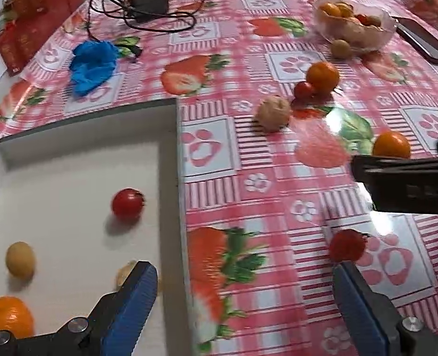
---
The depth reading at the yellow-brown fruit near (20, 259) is 17 cm.
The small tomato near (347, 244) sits 16 cm from the camera.
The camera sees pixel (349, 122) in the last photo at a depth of 25 cm.
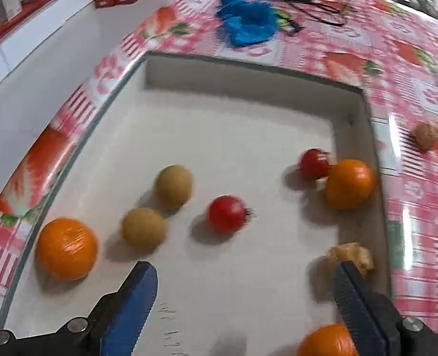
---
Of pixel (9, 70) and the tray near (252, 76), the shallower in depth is the tray near (252, 76).
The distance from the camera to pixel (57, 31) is 152 cm.
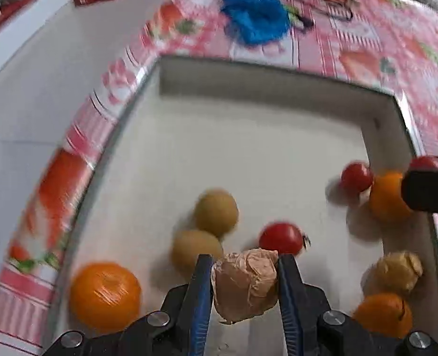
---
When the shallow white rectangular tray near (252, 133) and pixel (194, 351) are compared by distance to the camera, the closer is pixel (194, 351).
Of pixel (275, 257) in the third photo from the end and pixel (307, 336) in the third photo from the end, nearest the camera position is pixel (307, 336) in the third photo from the end.
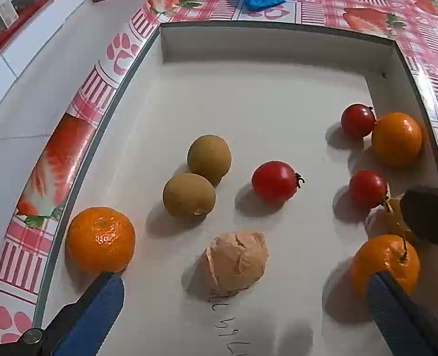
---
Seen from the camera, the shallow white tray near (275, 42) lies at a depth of 22 cm.
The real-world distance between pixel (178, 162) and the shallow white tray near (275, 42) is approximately 13 cm.
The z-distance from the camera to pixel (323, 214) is 16 cm.
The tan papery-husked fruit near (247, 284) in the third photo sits 10 cm from the camera.
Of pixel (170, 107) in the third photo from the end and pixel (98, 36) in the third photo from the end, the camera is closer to pixel (170, 107) in the third photo from the end.
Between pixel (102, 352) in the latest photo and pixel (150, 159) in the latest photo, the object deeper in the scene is pixel (150, 159) in the latest photo.
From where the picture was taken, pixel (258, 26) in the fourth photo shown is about 22 cm away.
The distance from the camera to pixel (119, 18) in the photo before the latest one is 149 cm.
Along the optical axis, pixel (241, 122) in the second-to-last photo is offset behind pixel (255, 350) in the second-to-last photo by 9 cm.
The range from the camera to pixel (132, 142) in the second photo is 23 cm.
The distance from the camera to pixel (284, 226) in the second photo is 19 cm.
